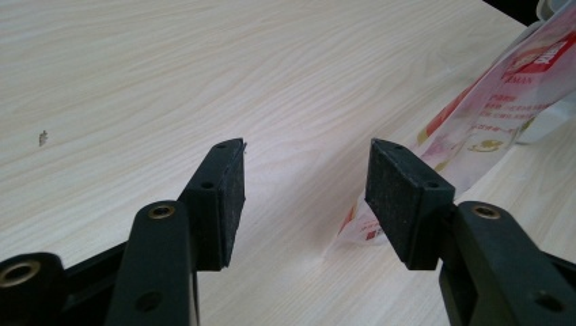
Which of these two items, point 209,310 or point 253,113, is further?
point 253,113

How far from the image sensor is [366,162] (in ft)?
0.934

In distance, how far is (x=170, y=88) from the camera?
0.962 ft

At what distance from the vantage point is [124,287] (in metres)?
0.053

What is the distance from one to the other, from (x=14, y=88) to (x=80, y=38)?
0.085m

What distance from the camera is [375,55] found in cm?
38.5

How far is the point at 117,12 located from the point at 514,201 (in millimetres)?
478

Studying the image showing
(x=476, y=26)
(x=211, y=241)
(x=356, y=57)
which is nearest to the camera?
(x=211, y=241)

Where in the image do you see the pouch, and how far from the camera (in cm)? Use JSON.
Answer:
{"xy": [489, 116], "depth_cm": 12.3}

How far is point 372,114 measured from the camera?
1.057 feet

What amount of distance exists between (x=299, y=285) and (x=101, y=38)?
0.322m

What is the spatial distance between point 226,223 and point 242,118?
21.3cm

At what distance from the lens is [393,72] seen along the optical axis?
0.370 metres

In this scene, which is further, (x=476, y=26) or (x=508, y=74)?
(x=476, y=26)

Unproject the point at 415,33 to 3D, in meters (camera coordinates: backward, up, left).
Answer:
(-0.432, 0.191, -0.187)

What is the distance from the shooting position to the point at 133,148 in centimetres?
25.0

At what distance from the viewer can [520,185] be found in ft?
0.997

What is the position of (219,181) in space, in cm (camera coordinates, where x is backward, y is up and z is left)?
(-8.0, -0.5, 1.9)
